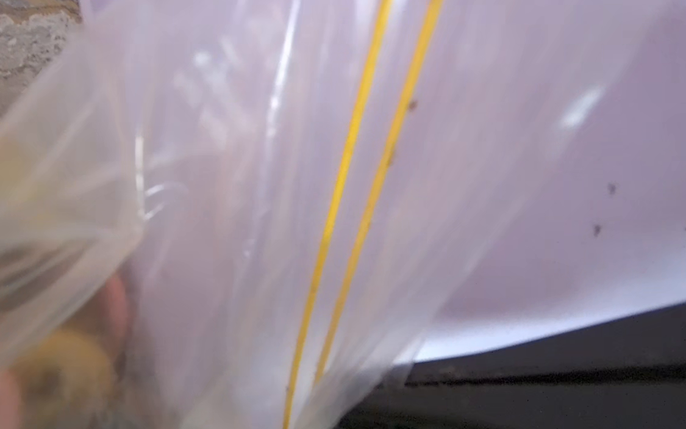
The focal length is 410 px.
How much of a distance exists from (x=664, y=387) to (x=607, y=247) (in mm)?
107

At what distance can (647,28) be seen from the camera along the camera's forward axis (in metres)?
0.165

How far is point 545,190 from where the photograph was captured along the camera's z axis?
6.23 inches

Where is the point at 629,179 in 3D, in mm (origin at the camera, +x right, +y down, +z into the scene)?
(101, -12, 165)

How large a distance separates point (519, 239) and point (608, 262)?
35mm

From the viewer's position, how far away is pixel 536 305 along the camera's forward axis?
6.26 inches

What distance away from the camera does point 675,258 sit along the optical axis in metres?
0.170

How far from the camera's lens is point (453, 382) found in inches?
3.34

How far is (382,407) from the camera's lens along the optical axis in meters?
0.086

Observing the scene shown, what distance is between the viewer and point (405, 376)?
0.296 feet

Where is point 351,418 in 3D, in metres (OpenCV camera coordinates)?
(0.001, 0.042, 0.090)

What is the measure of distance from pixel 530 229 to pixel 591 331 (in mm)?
77

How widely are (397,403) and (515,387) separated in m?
0.022

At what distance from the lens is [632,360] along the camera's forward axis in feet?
0.246

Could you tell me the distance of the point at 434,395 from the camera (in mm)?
83

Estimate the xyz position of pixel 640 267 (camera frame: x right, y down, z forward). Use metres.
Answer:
(0.107, 0.019, 0.167)
